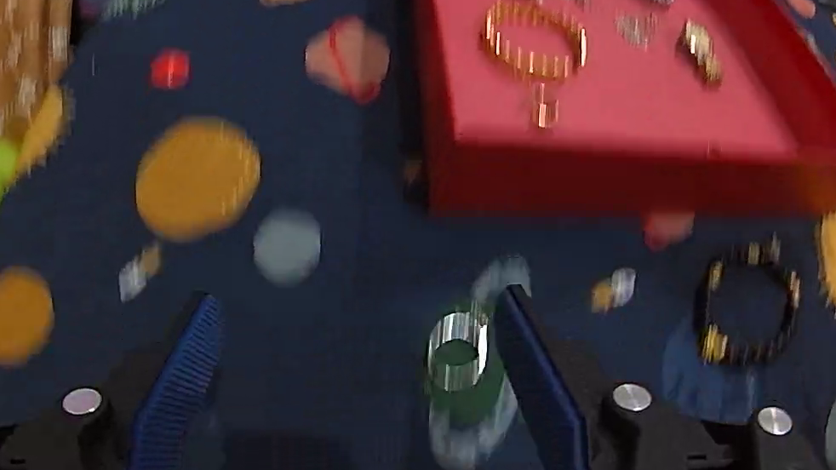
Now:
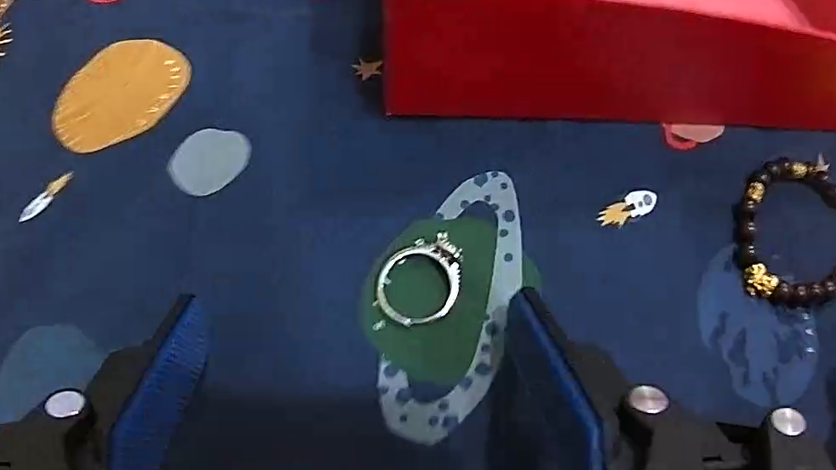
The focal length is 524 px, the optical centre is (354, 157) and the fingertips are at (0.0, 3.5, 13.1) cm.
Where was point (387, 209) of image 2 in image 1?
[434, 299]
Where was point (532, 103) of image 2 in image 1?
[545, 208]
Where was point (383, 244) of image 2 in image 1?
[430, 325]
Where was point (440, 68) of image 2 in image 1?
[479, 183]
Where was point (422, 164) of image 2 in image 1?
[459, 259]
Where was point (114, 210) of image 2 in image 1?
[205, 287]
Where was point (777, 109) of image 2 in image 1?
[741, 203]
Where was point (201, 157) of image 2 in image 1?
[277, 244]
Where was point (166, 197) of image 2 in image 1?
[251, 278]
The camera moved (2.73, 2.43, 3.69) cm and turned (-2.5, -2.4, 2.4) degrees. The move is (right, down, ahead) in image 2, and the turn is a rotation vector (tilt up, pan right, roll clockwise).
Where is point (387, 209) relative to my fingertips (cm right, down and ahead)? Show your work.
Match in image 1: (434, 299)
Lens distortion: small
Corrected for the turn = (434, 299) rotated by (2.5, 2.4, -2.4) degrees = (461, 272)
Parallax in x = 461 - 387 = 74 px
Pixels from centre = 461 - 354 = 107 px
Depth = (focal length * move right - pixels from centre * move ahead) / parallax = (524 * 2.73 - 107 * 3.69) / 74 = (1430.52 - 394.83) / 74 = 1035.69 / 74 = 14.0 cm
Right of the camera = (x - centre x) * depth / focal length = (387 - 354) * 14.0 / 524 = 0.9 cm
Down from the camera = (y - centre y) * depth / focal length = (209 - 157) * 14.0 / 524 = 1.4 cm
Offset = (right, down, depth) - fingertips = (0.9, 1.4, 14.0) - (0.0, 3.5, 13.1) = (0.9, -2.1, 0.9) cm
Would the fingertips close on that exact spot? no
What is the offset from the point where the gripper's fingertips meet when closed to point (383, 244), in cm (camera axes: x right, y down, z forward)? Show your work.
Match in image 1: (430, 325)
Lens distortion: small
Corrected for the turn = (430, 325) rotated by (2.5, 2.4, -2.4) degrees = (458, 297)
Parallax in x = 458 - 383 = 75 px
Pixels from centre = 458 - 354 = 104 px
Depth = (focal length * move right - pixels from centre * move ahead) / parallax = (524 * 2.73 - 104 * 3.69) / 75 = (1430.52 - 383.76) / 75 = 1046.76 / 75 = 14.0 cm
Right of the camera = (x - centre x) * depth / focal length = (383 - 354) * 14.0 / 524 = 0.8 cm
Down from the camera = (y - centre y) * depth / focal length = (244 - 157) * 14.0 / 524 = 2.3 cm
Offset = (right, down, depth) - fingertips = (0.8, 2.3, 14.0) - (0.0, 3.5, 13.1) = (0.8, -1.2, 0.9) cm
Would the fingertips close on that exact spot? maybe
